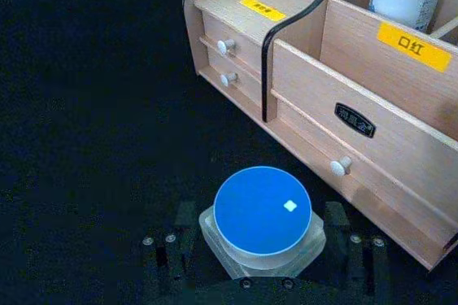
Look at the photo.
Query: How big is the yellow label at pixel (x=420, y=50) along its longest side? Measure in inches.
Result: 2.0 inches
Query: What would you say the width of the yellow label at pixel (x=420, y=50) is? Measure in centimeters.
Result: 1.3 centimeters
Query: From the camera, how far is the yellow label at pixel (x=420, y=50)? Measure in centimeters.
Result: 20.5 centimeters
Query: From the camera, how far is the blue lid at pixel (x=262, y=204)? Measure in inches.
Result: 6.9 inches
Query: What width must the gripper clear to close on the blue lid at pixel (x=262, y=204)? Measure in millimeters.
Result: 52 millimeters
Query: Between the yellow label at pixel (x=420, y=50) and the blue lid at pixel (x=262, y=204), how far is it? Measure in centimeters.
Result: 14.0 centimeters
